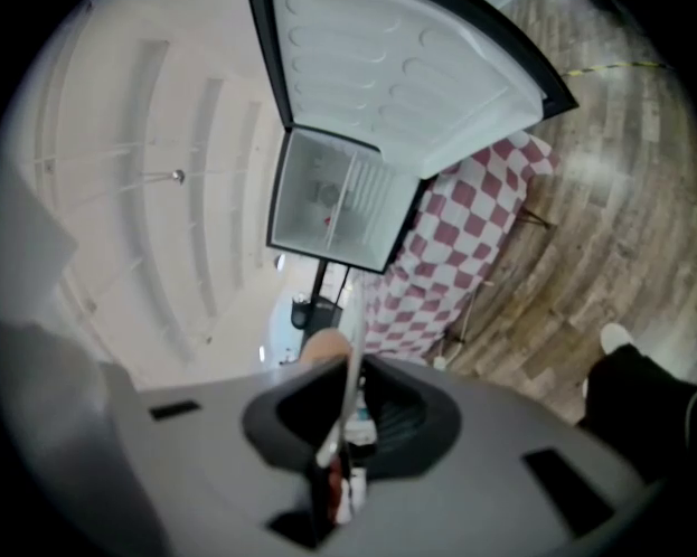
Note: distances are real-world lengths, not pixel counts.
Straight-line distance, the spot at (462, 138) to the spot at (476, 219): 0.291 meters.
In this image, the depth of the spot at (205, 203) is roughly 2.616 meters.
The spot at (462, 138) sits 0.225 meters from the camera.
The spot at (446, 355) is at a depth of 1.074 meters.
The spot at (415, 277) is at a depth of 0.544 meters.
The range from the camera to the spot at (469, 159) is 0.342 meters.
